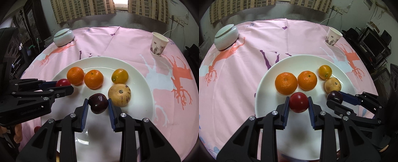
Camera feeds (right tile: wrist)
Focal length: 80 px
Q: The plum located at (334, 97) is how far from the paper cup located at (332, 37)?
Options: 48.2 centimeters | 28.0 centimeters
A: 28.0 centimeters
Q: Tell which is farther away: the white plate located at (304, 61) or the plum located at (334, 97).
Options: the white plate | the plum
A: the white plate
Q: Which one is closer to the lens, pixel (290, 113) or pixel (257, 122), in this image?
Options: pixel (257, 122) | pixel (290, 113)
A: pixel (257, 122)
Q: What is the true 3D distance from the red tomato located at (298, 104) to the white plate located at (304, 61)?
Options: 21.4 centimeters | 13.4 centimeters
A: 13.4 centimeters
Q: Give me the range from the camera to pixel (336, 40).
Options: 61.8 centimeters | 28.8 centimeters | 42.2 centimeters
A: 28.8 centimeters
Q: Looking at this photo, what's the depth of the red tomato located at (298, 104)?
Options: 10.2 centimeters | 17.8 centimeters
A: 10.2 centimeters
